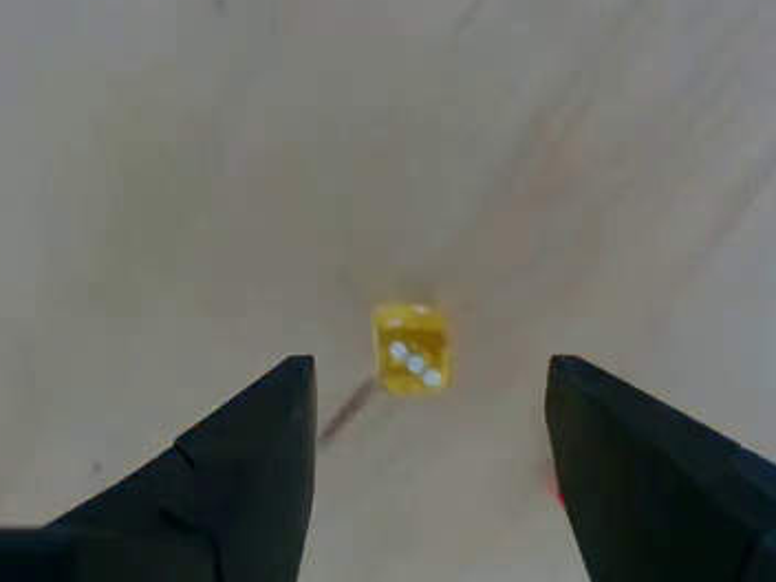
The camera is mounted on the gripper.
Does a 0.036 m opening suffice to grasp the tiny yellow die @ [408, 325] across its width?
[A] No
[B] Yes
[B] Yes
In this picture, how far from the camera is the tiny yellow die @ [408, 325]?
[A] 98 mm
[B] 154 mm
[B] 154 mm
